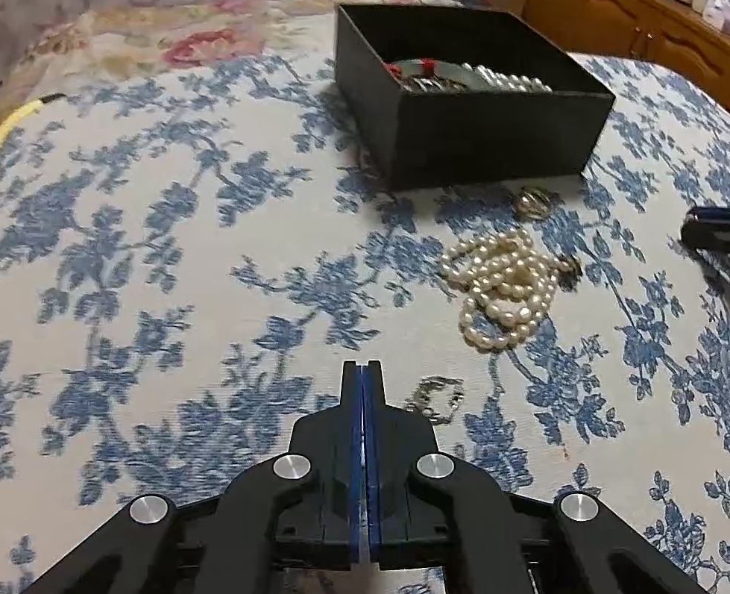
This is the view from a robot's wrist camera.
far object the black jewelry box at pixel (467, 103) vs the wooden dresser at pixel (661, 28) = wooden dresser
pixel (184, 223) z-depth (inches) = 7.9
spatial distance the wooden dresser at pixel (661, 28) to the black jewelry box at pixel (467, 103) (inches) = 59.8
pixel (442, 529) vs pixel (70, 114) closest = pixel (442, 529)
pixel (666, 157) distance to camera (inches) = 11.1
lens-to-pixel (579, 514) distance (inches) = 2.6
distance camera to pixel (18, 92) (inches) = 29.0
